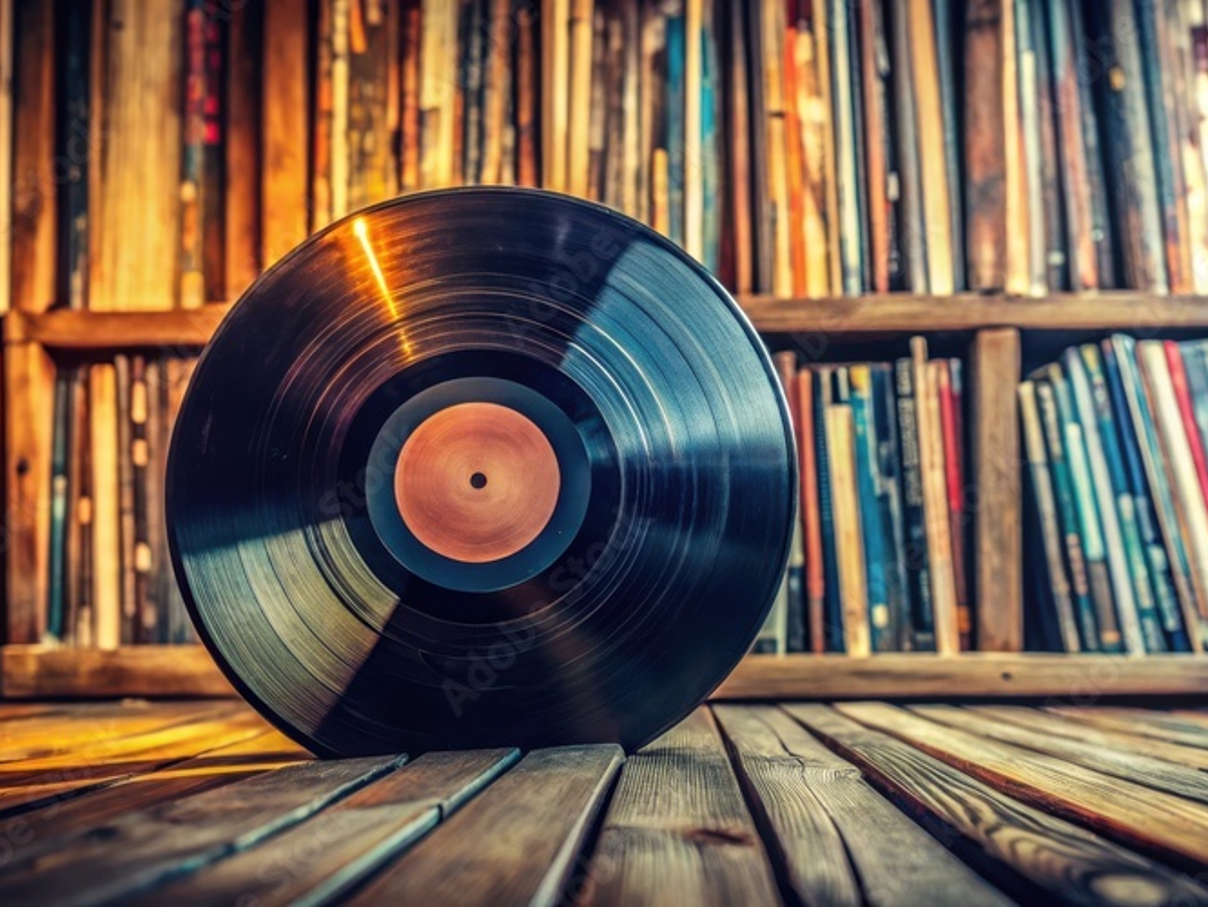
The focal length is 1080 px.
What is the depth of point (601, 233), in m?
0.585
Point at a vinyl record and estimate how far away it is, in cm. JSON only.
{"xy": [483, 477], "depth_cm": 58.0}
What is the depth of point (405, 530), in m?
0.573
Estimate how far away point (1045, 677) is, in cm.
83.7
